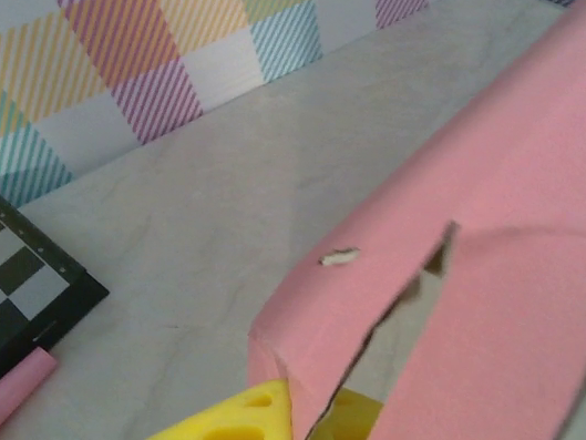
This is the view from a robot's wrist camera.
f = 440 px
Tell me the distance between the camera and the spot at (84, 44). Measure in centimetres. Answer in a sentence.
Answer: The spot at (84, 44) sits about 44.4 centimetres away.
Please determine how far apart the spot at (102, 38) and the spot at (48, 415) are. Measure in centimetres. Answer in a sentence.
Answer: It's about 35.8 centimetres.
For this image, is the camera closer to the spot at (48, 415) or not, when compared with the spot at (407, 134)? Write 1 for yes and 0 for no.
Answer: 1
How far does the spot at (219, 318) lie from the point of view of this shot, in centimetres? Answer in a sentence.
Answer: I'd estimate 36.8 centimetres.
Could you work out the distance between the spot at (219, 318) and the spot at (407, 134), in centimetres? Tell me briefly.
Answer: 27.3 centimetres
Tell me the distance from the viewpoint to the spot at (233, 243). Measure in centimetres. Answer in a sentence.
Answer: It's about 41.7 centimetres away.
